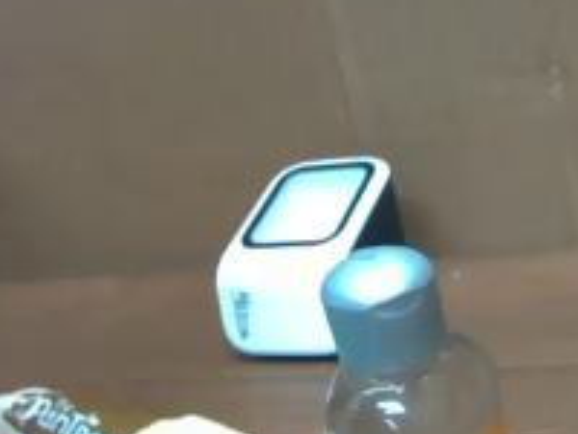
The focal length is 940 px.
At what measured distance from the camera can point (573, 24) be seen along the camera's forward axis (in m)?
0.572

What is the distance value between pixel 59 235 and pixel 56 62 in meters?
0.151

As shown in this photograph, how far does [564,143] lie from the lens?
0.603 metres

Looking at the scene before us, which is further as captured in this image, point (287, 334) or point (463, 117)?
point (463, 117)

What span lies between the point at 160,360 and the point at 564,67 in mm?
324

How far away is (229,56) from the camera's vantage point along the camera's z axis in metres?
0.701

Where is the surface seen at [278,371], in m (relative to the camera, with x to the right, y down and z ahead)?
(-0.004, 0.093, 0.576)

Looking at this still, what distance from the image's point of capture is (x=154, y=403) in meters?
0.585

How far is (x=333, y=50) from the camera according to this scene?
2.164 ft

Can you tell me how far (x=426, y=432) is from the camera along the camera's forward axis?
0.247 m

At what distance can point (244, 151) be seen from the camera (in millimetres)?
726

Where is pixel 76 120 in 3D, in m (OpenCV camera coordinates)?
(-0.157, -0.073, 0.791)

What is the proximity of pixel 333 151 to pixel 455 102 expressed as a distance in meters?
0.102

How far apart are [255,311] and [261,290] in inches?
0.58

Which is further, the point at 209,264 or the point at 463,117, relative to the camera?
the point at 209,264

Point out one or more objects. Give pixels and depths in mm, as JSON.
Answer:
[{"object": "scanner", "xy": [304, 256], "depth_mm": 566}]

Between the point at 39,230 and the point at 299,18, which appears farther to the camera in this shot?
the point at 39,230

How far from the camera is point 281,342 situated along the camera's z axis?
1.901ft
